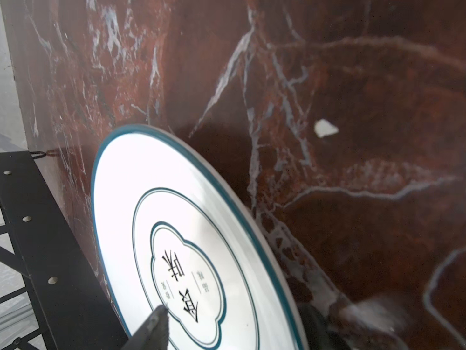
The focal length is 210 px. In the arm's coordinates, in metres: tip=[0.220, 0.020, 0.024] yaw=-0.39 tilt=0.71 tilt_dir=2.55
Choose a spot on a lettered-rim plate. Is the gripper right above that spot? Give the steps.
Lettered-rim plate: at (178, 145)
Spot straight below the gripper: (245, 303)
Offset right in the image ≈ -0.030 m
Offset up in the image ≈ 0.067 m
Image right, in the arm's axes = (cos(yaw), sin(yaw)) = (cos(-0.39), sin(-0.39)) = (0.925, -0.380)
Image up, in the arm's axes = (-sin(yaw), cos(yaw)) = (0.380, 0.925)
Move = offset right · image right + offset up · image up = -0.030 · (0.925, -0.380) + 0.067 · (0.380, 0.925) = (-0.002, 0.073) m
New position = tip + move = (0.220, 0.020) + (-0.002, 0.073) = (0.218, 0.093) m
Length of the move = √((-0.002)² + 0.073²) = 0.073 m
Lined up (within 0.02 m)? 0.073 ≥ 0.02, so no
